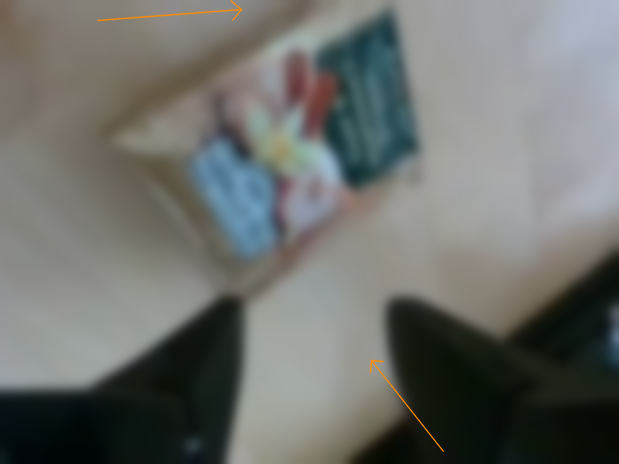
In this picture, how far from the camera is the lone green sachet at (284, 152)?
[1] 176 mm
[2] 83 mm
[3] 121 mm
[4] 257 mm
[3]
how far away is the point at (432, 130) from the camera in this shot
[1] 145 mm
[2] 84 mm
[1]
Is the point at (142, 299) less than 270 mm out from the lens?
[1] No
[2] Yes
[2]
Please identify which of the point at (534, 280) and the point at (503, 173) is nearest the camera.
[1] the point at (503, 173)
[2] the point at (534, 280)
[1]
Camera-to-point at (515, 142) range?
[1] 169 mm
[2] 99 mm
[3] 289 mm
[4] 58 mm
[1]
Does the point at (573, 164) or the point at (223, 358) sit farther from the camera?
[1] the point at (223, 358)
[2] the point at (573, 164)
[2]
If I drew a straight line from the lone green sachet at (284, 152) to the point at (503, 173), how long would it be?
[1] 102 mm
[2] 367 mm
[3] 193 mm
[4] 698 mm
[1]
